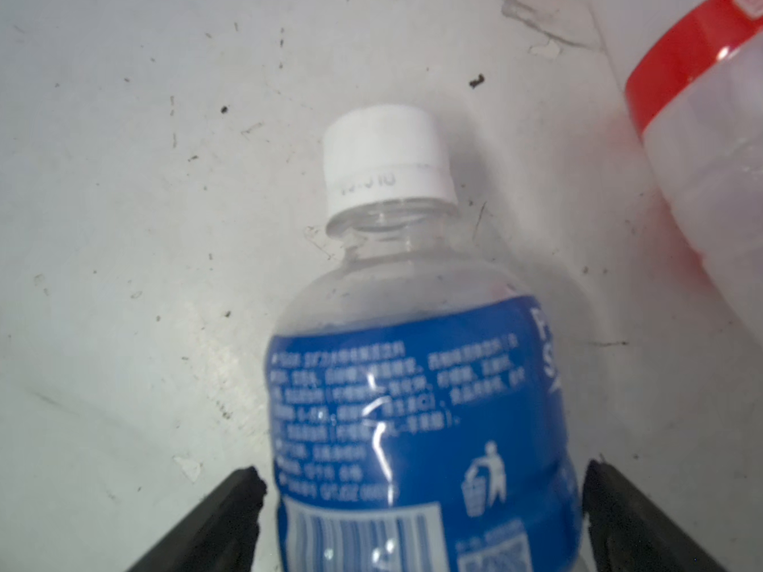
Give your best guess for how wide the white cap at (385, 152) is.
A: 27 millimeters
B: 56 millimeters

A

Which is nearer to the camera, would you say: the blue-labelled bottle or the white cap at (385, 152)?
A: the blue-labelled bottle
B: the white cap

A

